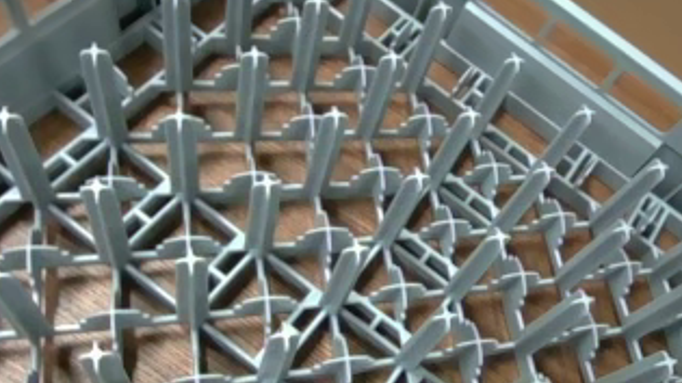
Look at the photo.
Query: How far does the camera sit from the point at (468, 381)? Tell me briefly.
Result: 0.392 m or so.
Query: What's the distance from my viewpoint to the point at (460, 260)? Tell me briefly.
Result: About 0.436 m from the camera.
Query: Estimate the camera's range to the point at (444, 197). Tell me briefly.
Result: The depth is 0.452 m.
Query: What's the distance from my viewpoint to the point at (440, 236)? Tell me briefly.
Result: Roughly 0.435 m from the viewpoint.
Query: How far does the point at (440, 236) sit from the point at (468, 381)? Tell me briefly.
Result: I'd say 0.092 m.
Query: Camera distance of the point at (284, 70)? Tell me briefly.
Result: About 0.487 m.
Query: From where this photo was taken, how far away is the point at (215, 195)? Tell me briefly.
Result: 0.424 m from the camera.
Query: Estimate the real-world distance between the point at (444, 197) and the point at (215, 195). Tell me briefly.
Result: About 0.141 m.
